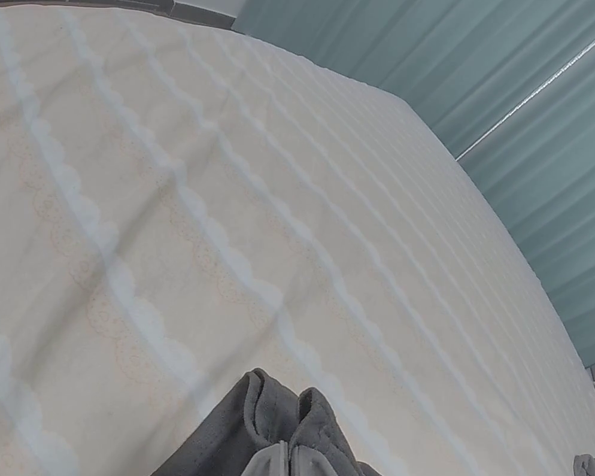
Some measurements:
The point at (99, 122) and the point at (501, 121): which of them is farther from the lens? the point at (501, 121)
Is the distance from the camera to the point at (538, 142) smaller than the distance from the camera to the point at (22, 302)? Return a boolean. false
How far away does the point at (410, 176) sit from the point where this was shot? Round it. 0.60 meters
